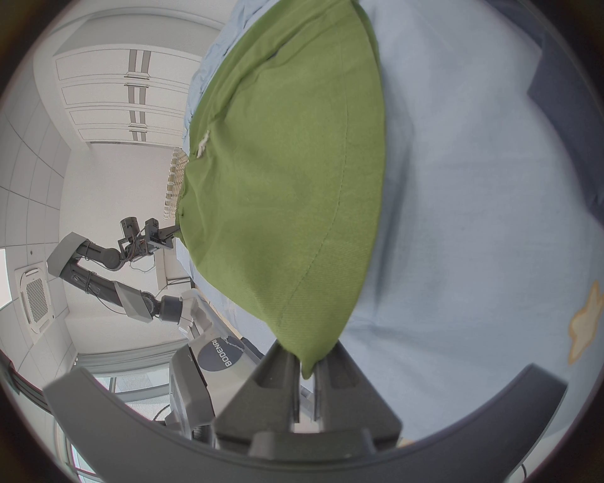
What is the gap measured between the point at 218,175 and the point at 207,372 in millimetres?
276

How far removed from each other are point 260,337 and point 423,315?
0.183 metres

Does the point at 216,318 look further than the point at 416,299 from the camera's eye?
Yes

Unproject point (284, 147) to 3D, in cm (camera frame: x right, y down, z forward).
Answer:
(-1.3, -7.3, 11.4)

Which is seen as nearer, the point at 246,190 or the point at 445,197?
the point at 445,197

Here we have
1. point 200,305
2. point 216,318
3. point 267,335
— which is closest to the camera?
point 267,335

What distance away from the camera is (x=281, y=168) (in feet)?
0.379

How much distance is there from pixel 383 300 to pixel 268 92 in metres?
0.199

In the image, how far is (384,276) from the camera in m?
0.077

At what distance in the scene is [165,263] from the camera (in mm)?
2621

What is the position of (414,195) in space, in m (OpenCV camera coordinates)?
(0.049, -0.020, 0.060)

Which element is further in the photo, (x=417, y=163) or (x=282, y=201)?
(x=282, y=201)

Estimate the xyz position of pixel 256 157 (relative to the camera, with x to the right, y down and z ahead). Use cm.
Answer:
(-4.1, -7.7, 13.6)

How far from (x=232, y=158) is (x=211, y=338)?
11.38 inches

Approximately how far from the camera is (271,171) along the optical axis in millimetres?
120

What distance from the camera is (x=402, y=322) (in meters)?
0.072

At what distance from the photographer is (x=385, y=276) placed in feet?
0.252

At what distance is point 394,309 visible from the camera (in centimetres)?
7.4

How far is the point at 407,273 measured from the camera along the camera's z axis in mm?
66

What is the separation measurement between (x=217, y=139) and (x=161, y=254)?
3503 millimetres

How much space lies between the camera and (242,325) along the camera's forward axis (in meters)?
0.208

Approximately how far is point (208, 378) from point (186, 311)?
0.311 m

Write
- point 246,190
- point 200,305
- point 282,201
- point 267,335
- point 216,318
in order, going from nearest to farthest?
point 282,201 → point 246,190 → point 267,335 → point 216,318 → point 200,305
